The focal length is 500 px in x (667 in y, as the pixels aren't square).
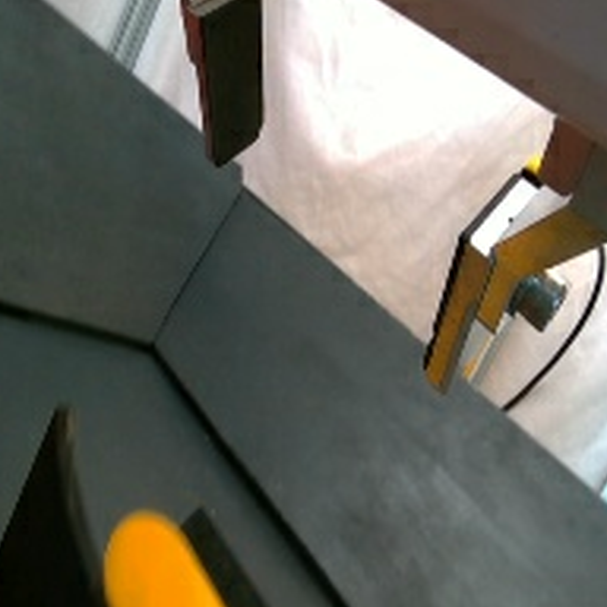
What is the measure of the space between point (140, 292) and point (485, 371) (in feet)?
1.201

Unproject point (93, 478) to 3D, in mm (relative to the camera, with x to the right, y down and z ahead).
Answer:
(-123, 77, 284)

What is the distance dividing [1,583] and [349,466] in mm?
271

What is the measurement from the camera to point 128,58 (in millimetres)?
950

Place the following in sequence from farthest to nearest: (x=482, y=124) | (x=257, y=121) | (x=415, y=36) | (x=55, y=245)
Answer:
(x=415, y=36) → (x=482, y=124) → (x=55, y=245) → (x=257, y=121)

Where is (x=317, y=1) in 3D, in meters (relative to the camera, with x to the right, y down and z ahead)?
(0.021, -0.333, 0.743)

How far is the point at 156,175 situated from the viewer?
504mm

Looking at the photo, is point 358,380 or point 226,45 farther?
point 358,380

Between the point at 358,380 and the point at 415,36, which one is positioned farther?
the point at 415,36

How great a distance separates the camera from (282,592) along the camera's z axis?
0.317 m

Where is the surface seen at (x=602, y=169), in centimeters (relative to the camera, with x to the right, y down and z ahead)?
(5.1, -1.7, 8.6)

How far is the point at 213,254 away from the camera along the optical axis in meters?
0.550

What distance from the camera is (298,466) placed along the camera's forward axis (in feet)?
1.296

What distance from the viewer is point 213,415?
421 mm

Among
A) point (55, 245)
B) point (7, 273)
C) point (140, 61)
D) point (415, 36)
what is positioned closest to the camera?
point (7, 273)

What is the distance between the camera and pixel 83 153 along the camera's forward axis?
1.416 ft

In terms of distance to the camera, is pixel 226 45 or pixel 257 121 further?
pixel 257 121

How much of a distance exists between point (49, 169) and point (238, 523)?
0.858 ft

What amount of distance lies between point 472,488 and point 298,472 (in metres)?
0.138

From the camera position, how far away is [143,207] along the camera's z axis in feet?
1.584

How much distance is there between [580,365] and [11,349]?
19.89 inches

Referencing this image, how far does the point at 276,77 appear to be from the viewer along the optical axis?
0.749 meters

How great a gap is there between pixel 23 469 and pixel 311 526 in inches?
7.80
